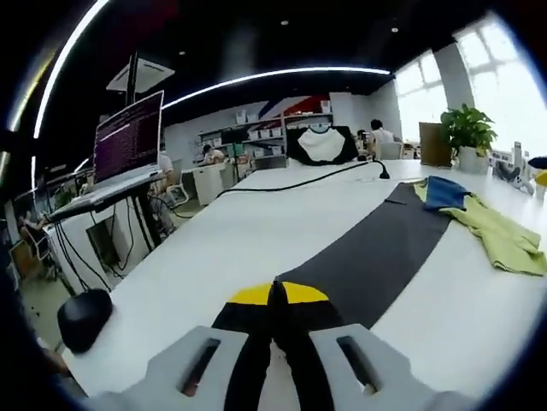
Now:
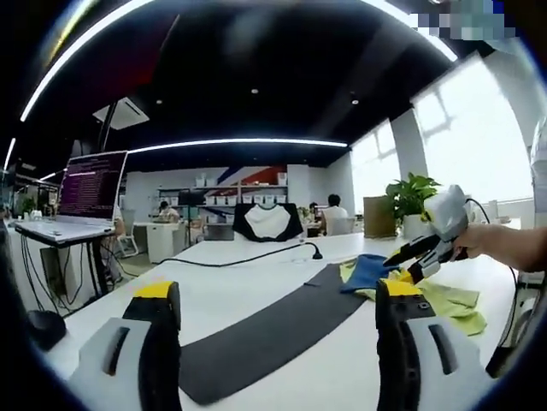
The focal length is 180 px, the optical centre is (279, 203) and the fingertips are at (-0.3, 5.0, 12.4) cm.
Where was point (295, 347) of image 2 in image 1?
[407, 268]
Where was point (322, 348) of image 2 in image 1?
[433, 268]
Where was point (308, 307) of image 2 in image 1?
[397, 223]
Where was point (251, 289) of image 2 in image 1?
[324, 209]
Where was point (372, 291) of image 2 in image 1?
[457, 210]
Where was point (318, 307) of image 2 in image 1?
[407, 224]
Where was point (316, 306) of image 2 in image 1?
[405, 223]
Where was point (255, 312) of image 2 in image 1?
[346, 231]
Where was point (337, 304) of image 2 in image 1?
[425, 221]
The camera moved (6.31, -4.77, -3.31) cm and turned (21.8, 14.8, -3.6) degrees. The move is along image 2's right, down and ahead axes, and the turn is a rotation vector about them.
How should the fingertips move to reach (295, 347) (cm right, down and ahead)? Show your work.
In image 1: (407, 268)
Lens distortion: too large to triangulate
Estimated depth ≈ 15.8 cm
Right of the camera ≈ 1.8 cm
Down from the camera ≈ 16.5 cm
From the fingertips = (right, down, depth) − fingertips = (1.8, 16.5, 15.8) − (-0.3, 5.0, 12.4) = (2.1, 11.5, 3.4) cm
Between the fingers? no
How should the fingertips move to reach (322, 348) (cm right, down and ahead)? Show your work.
In image 1: (433, 268)
Lens distortion: too large to triangulate
Estimated depth ≈ 15.3 cm
Right of the camera ≈ 4.9 cm
Down from the camera ≈ 16.6 cm
From the fingertips = (right, down, depth) − fingertips = (4.9, 16.6, 15.3) − (-0.3, 5.0, 12.4) = (5.2, 11.6, 2.9) cm
Between the fingers? no
